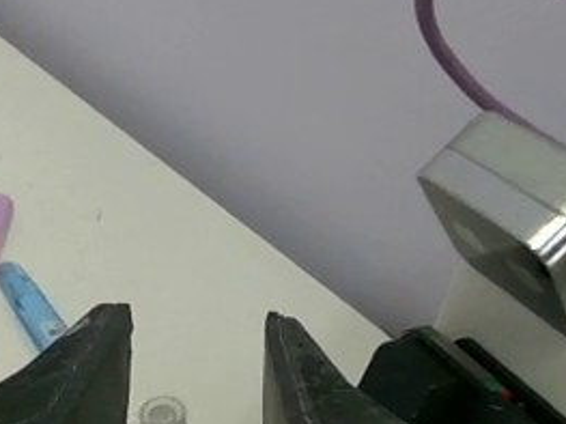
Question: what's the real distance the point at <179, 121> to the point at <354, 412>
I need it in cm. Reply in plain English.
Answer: The vector from the point at <179, 121> to the point at <354, 412> has a length of 78.1cm.

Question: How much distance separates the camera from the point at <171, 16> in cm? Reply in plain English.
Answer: The point at <171, 16> sits 81.9cm from the camera.

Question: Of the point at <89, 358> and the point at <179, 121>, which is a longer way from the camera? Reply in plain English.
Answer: In terms of distance to the camera, between the point at <89, 358> and the point at <179, 121> the larger belongs to the point at <179, 121>.

